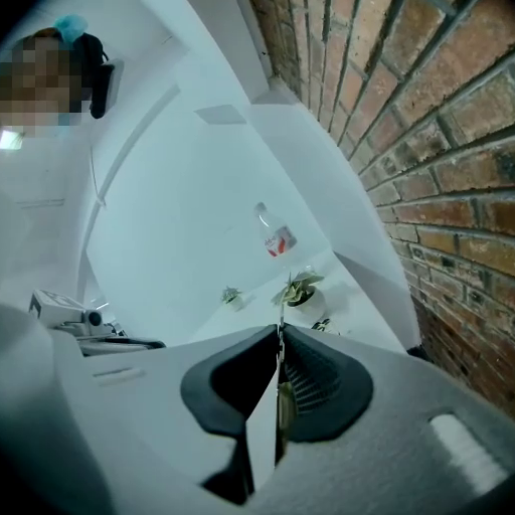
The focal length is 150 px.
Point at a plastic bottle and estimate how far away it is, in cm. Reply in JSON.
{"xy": [279, 240], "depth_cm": 31.3}
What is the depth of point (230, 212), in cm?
69.8
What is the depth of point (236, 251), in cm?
73.2
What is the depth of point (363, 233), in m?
0.484
